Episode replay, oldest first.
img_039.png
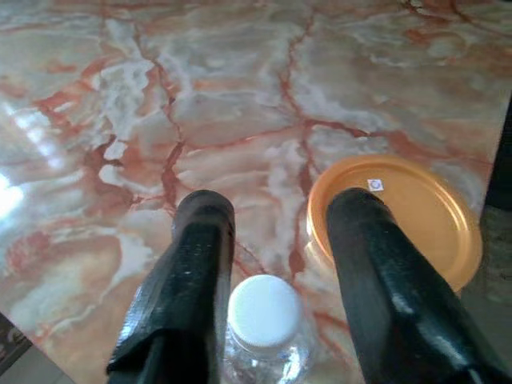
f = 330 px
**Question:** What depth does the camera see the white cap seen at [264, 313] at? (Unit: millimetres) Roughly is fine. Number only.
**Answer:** 129

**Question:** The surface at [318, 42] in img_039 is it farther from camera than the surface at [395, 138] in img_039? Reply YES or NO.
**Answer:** YES

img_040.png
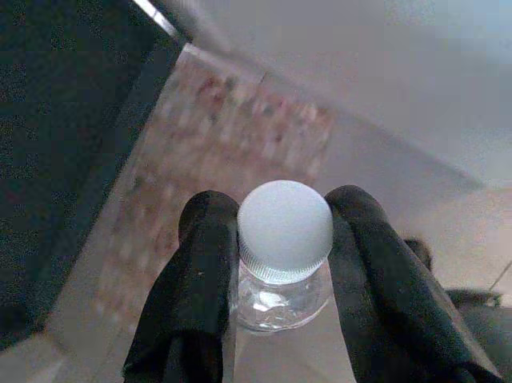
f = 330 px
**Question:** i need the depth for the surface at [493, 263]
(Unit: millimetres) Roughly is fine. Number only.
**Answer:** 603

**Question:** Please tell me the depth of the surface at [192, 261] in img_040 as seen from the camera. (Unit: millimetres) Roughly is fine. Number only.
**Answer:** 65

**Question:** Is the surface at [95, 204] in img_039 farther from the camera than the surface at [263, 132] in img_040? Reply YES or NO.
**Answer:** NO

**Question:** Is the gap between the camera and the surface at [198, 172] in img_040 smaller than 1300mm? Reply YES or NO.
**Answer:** YES

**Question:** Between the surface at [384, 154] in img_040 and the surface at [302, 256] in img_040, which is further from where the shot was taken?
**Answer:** surface at [384, 154] in img_040

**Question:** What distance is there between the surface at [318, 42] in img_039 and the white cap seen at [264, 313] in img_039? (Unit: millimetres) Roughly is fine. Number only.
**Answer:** 493

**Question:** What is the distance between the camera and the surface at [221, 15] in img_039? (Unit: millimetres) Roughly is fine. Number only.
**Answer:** 567

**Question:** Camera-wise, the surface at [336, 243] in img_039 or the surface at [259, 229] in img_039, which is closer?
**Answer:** surface at [336, 243] in img_039

